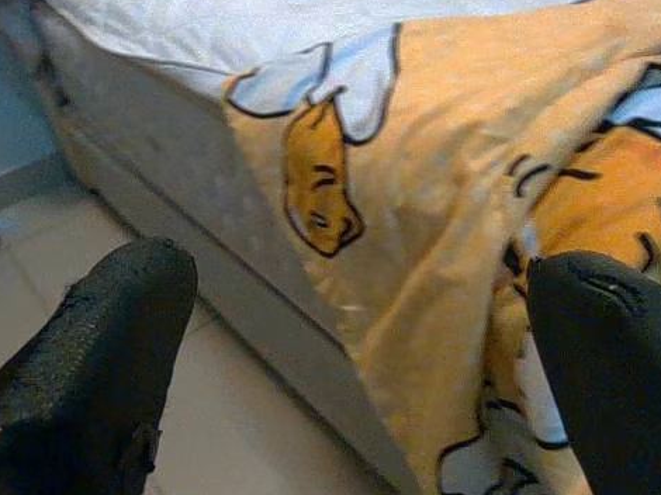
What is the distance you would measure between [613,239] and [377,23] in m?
0.428

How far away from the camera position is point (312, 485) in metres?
0.867

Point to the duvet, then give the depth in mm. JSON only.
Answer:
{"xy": [452, 172], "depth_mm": 441}

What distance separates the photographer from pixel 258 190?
705mm

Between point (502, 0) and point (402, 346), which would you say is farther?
point (502, 0)

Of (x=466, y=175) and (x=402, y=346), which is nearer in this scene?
(x=466, y=175)

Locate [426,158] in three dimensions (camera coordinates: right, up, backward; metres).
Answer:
(0.077, 0.071, -0.458)

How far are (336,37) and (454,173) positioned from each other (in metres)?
0.298

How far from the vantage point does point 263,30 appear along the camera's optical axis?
714mm

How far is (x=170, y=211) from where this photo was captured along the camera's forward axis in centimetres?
104.8

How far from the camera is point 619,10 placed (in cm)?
51.6

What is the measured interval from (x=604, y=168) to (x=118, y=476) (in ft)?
1.275

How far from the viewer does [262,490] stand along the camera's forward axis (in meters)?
0.870

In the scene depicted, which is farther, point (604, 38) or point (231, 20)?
point (231, 20)

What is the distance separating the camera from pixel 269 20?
28.80 inches

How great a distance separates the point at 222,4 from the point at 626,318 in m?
0.825

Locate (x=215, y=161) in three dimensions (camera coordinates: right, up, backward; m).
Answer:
(-0.155, 0.117, -0.772)

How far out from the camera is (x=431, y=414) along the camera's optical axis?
1.648ft
